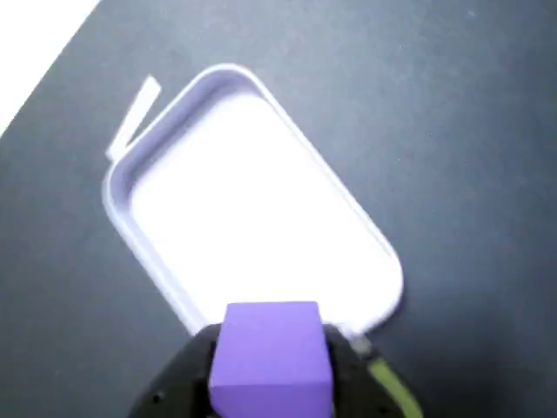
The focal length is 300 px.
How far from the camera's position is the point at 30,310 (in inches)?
6.76

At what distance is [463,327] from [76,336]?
0.635ft

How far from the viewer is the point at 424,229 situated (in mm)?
124

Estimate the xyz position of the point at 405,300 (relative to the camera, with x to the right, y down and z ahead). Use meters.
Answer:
(0.054, 0.037, 0.128)

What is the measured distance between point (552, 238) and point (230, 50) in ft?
0.507

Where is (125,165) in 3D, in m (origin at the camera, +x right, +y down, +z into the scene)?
(-0.077, -0.024, 0.155)

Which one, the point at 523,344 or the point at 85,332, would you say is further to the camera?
the point at 85,332

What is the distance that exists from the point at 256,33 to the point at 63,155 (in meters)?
0.120

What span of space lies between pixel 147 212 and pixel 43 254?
2.66 inches

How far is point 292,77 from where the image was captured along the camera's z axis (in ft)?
0.428

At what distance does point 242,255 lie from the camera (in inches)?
5.83

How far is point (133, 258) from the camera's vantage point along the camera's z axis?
15.7 centimetres

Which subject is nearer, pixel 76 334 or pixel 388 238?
pixel 388 238

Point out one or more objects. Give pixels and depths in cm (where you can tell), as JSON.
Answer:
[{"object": "tray", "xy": [260, 209], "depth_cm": 14.5}, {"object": "purple block", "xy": [271, 357]}, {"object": "dark mat", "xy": [452, 130], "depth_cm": 12.1}]

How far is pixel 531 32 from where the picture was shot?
11.2cm

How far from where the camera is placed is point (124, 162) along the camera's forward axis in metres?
0.153

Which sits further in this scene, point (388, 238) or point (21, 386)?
point (21, 386)

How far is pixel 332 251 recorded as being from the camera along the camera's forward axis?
0.138 m
